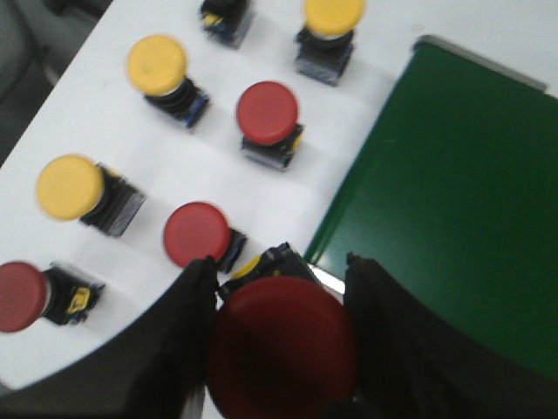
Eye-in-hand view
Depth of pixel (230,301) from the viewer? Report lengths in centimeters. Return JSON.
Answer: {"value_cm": 10.9}
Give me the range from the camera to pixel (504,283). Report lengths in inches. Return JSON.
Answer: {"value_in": 9.2}
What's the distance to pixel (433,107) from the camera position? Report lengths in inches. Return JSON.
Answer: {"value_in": 10.0}
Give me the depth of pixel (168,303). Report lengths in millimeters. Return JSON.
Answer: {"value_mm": 94}
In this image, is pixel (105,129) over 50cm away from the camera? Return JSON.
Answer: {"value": false}
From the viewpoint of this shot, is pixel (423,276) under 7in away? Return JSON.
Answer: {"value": false}
